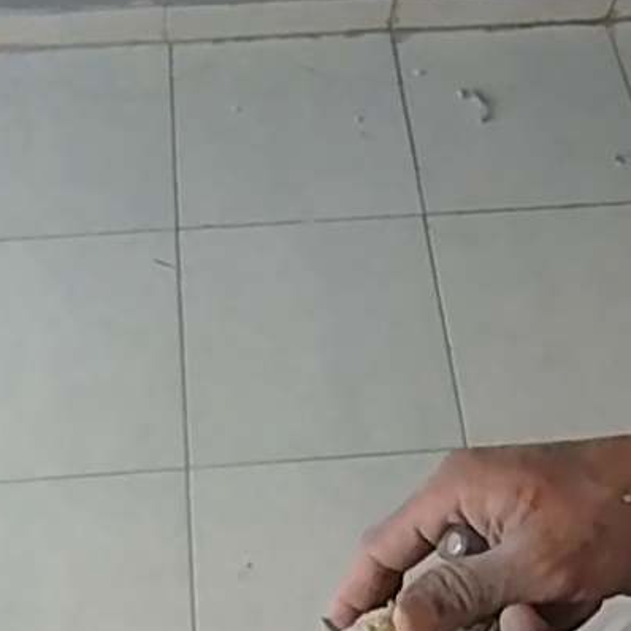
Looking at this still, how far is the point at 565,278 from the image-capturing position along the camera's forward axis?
159.8cm

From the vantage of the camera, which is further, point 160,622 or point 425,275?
point 425,275

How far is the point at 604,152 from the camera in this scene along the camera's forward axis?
174.2 cm

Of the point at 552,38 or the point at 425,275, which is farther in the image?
the point at 552,38

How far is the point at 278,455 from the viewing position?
4.659 feet

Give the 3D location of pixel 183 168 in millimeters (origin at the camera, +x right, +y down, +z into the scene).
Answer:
(-220, -243, 1627)

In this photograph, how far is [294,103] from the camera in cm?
171.7

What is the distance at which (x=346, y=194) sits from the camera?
1.65 meters

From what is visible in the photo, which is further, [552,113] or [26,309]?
[552,113]

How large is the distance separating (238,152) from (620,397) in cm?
72.0

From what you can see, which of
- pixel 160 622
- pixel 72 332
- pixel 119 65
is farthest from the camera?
pixel 119 65

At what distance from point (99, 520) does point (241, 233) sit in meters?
0.51

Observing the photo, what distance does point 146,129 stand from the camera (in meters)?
1.64

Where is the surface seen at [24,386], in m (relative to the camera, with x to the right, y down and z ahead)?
(-0.438, 0.106, 1.469)

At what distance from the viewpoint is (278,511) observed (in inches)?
55.00

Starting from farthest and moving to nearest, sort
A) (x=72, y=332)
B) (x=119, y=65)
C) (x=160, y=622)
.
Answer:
(x=119, y=65) > (x=72, y=332) > (x=160, y=622)

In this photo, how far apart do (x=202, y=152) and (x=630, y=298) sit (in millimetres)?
728

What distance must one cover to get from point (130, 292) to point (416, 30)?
2.385 feet

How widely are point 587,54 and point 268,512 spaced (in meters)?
1.04

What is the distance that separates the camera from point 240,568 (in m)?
1.36

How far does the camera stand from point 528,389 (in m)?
1.50

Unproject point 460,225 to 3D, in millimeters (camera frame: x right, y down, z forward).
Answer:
(237, -147, 1637)

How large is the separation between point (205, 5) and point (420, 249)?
563mm
